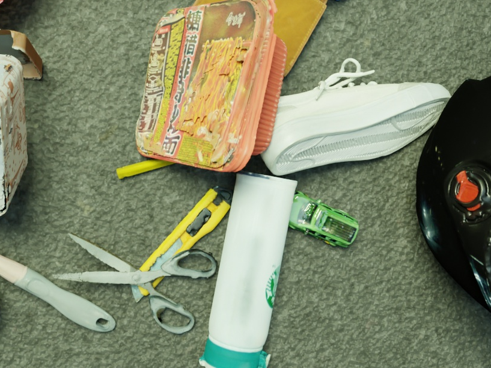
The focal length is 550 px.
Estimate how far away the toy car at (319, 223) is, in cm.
62.3
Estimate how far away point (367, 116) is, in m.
0.564
